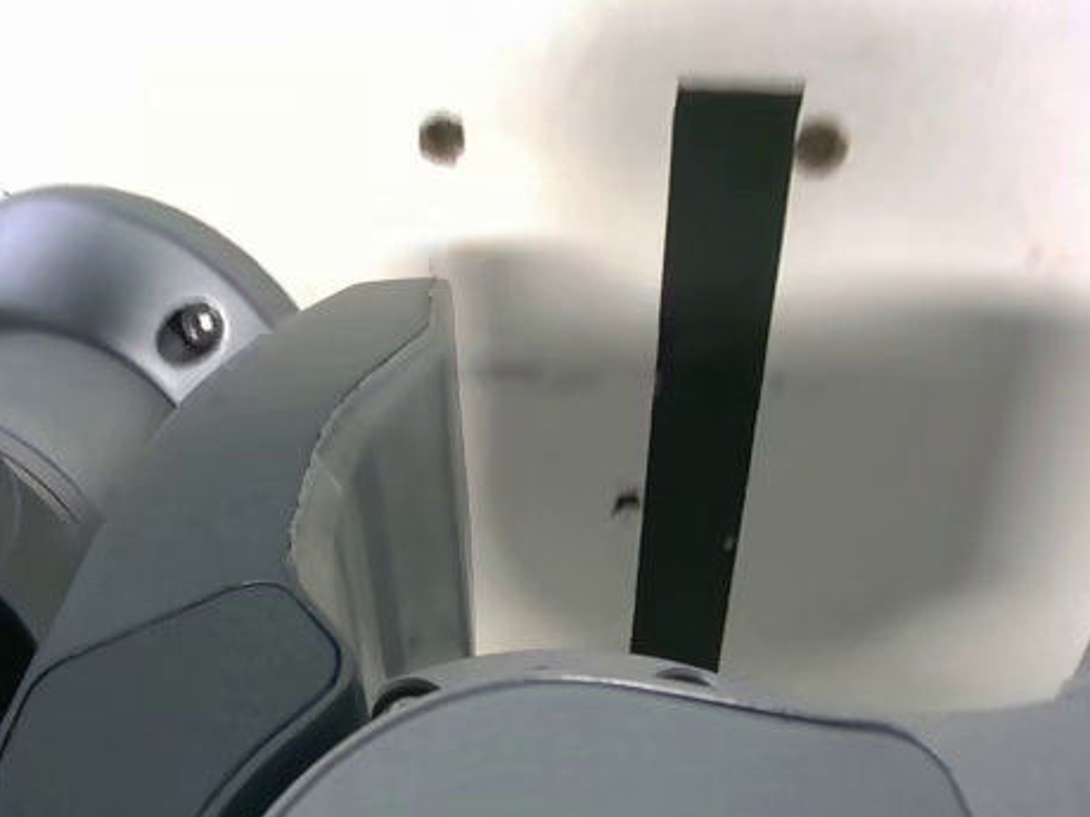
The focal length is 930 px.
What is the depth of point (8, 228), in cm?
18.2
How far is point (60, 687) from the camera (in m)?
0.069
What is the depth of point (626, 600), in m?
0.207
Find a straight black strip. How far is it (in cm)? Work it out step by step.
Position in the image: (735, 136)
Edges: (658, 368), (761, 382)
Apparent size = √((761 − 658)² + (382 − 368)²) = 104 px
Real size ≈ 1.9 cm
Distance = focal length × real size ÷ apparent size = 930 × 1.9 ÷ 104 = 17.0 cm
